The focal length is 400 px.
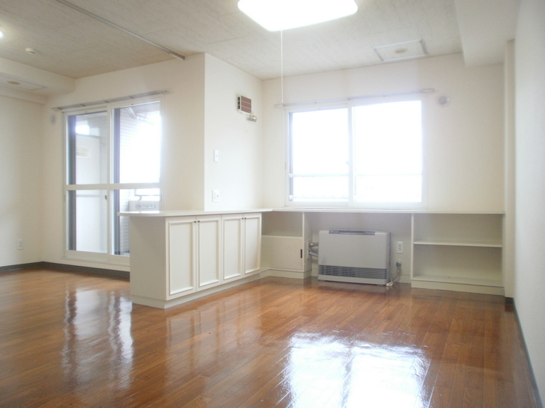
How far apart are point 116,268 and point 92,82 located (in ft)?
8.31

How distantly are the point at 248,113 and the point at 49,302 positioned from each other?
3066 millimetres

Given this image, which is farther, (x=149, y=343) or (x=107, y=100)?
(x=107, y=100)

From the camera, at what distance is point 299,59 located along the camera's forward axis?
182 inches

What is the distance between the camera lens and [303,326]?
9.93 ft

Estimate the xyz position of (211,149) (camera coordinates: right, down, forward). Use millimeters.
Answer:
(-687, -618, 4477)

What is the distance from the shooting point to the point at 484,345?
2613 mm

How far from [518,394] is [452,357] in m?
0.48

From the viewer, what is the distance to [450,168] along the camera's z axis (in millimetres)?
4473

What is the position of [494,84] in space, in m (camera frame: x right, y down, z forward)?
(2.37, -1.28, 4.24)

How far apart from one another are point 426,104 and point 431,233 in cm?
149

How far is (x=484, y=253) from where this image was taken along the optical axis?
14.2ft

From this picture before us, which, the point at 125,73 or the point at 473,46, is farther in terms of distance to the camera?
the point at 125,73

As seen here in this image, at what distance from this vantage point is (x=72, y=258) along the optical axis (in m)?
5.65

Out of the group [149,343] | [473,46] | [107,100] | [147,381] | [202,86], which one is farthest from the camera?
[107,100]

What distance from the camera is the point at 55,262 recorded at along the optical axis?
19.1 ft

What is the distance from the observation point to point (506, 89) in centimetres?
377

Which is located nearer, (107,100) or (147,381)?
(147,381)

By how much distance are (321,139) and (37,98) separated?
417 cm

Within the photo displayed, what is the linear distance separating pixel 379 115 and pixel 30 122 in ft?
16.3

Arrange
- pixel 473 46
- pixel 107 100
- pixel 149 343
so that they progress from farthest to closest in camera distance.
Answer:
pixel 107 100 → pixel 473 46 → pixel 149 343

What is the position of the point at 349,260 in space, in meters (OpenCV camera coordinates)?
(0.91, 0.67, 4.74)

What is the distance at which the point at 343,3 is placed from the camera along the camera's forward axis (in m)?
3.10
